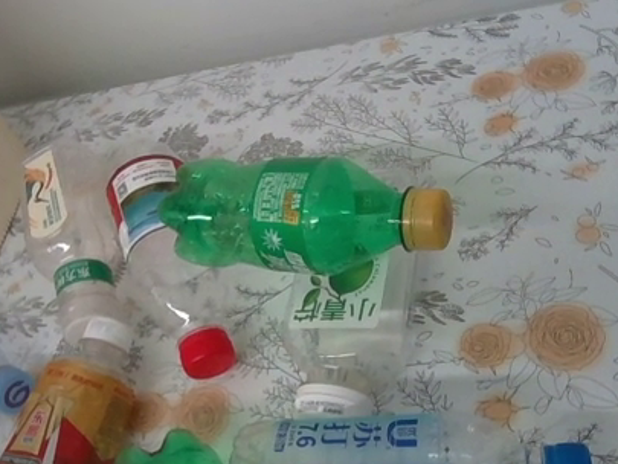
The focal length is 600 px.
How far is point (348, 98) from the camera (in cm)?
47.1
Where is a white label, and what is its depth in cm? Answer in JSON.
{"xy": [41, 182], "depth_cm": 44.3}
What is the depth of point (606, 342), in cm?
30.7
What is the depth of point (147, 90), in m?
0.580
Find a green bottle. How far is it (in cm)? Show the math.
Location: (289, 214)
Edge pixels: (306, 157), (306, 272)
Size in pixels = 272 − 157 = 115 px
Actual size ≈ 5.8 cm
Depth = focal length × actual size ÷ size in pixels = 600 × 5.8 ÷ 115 = 30.3 cm
